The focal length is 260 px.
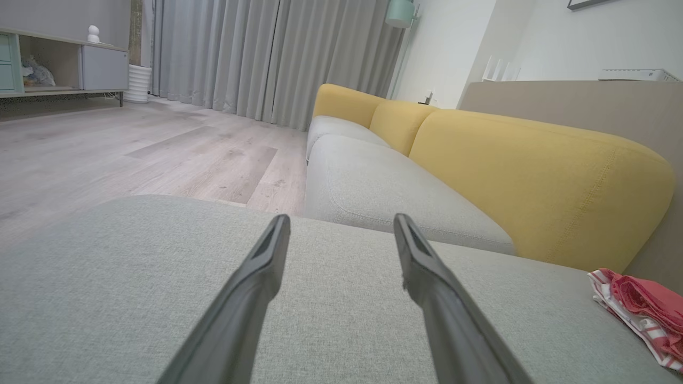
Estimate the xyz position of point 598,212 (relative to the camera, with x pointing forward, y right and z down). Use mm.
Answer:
(619, 640, 23)

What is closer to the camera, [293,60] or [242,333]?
[242,333]

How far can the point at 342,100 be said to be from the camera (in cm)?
272.0

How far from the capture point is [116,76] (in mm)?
2128

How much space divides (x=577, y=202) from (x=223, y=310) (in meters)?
0.852

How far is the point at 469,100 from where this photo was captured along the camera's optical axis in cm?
171.4

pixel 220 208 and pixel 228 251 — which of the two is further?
pixel 220 208

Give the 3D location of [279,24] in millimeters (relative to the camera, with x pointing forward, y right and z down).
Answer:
(3120, -744, -2178)

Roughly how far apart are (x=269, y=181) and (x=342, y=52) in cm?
256.8

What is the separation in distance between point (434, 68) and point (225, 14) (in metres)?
2.522

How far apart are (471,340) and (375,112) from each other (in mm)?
2837

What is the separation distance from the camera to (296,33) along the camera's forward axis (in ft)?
10.419

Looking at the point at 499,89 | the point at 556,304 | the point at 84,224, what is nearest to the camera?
the point at 84,224

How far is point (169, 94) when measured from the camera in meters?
3.259

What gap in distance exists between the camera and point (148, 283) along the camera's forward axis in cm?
23.2

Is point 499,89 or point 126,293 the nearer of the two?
point 126,293

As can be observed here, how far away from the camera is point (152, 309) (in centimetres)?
20.9

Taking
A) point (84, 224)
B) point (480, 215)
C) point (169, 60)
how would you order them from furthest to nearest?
point (169, 60) → point (480, 215) → point (84, 224)

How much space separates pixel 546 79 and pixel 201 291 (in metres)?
1.952

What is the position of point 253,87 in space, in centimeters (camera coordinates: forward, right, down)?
(335.2, -113.7, -150.7)

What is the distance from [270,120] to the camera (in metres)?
3.542

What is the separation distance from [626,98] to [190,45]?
3922 millimetres

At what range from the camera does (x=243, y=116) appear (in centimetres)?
347.3
